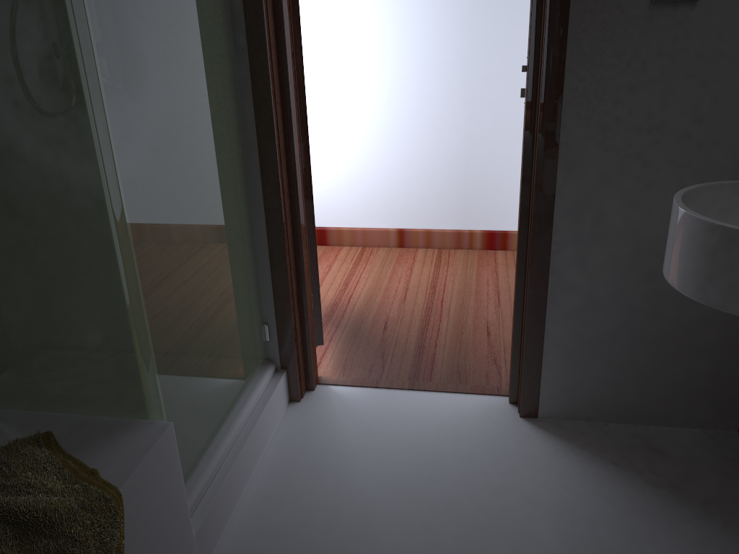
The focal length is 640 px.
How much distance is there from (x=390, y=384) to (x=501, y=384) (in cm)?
40

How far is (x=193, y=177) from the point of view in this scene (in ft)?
5.17

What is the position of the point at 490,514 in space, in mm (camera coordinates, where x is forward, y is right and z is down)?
(1712, 323, 636)

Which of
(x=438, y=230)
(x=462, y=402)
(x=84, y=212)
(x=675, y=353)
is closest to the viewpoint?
(x=84, y=212)

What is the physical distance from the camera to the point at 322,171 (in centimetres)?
356

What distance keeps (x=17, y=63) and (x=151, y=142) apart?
0.98 ft

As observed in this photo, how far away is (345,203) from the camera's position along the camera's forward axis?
361 cm

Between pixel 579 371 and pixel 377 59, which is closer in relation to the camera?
pixel 579 371

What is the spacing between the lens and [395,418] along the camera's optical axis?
2133 mm

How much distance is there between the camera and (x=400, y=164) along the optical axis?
3.47 metres

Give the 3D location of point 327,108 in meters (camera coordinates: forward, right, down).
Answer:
(3.42, -0.23, -0.90)

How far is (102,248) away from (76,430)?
0.41m

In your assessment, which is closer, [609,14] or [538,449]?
[609,14]

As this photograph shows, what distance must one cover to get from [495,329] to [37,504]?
1.94m

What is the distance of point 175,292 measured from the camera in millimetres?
1503

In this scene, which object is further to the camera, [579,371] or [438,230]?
[438,230]

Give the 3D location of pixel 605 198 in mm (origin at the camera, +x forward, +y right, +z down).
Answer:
(1791, 659, -221)

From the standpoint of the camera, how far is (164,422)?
138 centimetres

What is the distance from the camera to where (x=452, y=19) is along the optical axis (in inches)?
124

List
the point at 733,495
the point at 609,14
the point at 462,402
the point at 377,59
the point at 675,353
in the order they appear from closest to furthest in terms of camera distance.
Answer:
1. the point at 609,14
2. the point at 733,495
3. the point at 675,353
4. the point at 462,402
5. the point at 377,59

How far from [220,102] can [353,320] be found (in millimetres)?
1308

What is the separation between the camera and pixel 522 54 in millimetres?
3149

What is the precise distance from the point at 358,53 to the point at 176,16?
1.93 metres
